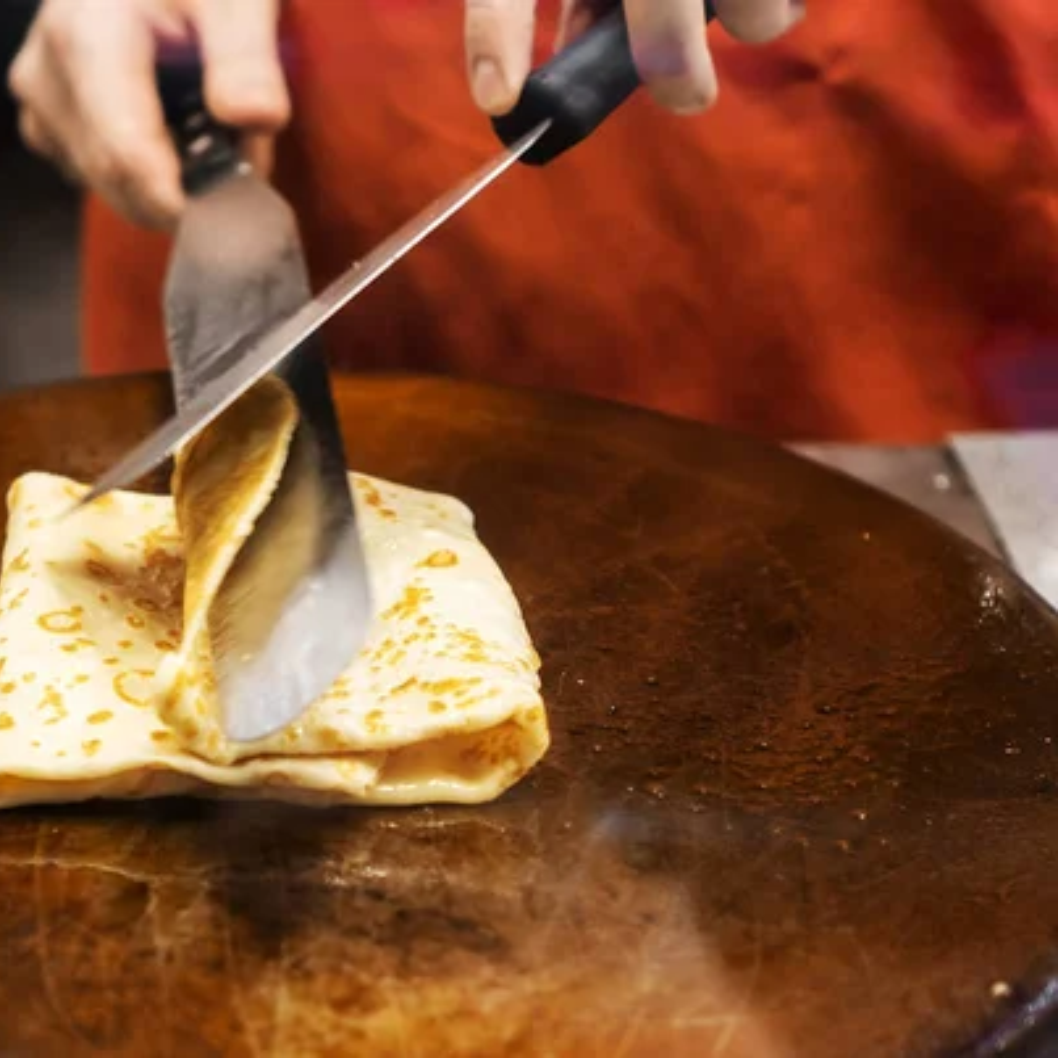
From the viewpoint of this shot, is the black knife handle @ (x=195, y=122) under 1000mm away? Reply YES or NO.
YES.
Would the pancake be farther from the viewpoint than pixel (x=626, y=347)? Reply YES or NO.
NO.
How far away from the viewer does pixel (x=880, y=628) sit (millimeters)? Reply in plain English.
Looks like 660mm.
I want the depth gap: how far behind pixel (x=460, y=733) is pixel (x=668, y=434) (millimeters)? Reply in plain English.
by 165mm
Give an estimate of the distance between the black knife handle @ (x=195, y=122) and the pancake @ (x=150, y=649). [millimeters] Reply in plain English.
Around 249mm, point to point.
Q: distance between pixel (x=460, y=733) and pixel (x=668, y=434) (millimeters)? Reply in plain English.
approx 198mm
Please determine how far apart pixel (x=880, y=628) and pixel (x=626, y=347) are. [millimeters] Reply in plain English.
Around 257mm, point to point.
